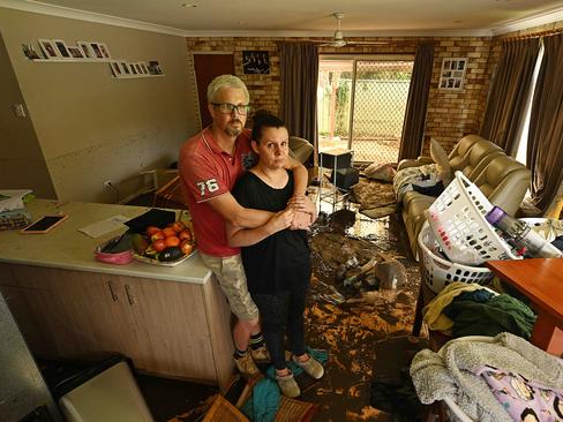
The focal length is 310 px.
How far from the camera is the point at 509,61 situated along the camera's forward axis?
11.9ft

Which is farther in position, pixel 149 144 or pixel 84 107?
pixel 149 144

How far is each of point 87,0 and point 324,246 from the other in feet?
10.2

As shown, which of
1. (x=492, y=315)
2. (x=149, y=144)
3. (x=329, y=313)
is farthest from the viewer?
(x=149, y=144)

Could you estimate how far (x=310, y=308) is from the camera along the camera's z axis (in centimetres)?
230

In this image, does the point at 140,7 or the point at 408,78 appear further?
the point at 408,78

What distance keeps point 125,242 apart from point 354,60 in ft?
15.7

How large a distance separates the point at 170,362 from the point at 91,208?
3.36 feet

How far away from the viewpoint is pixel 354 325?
2119 mm

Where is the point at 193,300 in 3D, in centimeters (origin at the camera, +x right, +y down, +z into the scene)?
(-38, 40, 143)

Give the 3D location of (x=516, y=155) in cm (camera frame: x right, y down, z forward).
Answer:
(277, -66, 343)

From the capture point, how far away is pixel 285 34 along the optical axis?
4980 millimetres

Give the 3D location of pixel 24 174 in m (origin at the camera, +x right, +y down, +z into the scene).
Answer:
(-2.54, -0.36, 3.38)

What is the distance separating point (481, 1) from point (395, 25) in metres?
1.70

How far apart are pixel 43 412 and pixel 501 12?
4486mm

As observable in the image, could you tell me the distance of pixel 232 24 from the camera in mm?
4404

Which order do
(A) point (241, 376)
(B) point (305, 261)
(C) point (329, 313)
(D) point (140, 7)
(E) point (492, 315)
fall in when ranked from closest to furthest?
1. (E) point (492, 315)
2. (B) point (305, 261)
3. (A) point (241, 376)
4. (C) point (329, 313)
5. (D) point (140, 7)

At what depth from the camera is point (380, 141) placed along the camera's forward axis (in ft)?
18.6

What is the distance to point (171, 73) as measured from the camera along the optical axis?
5175 millimetres

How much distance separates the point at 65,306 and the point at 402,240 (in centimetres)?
281

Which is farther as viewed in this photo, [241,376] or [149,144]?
[149,144]

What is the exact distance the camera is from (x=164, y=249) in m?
1.42

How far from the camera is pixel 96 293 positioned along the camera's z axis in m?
1.54
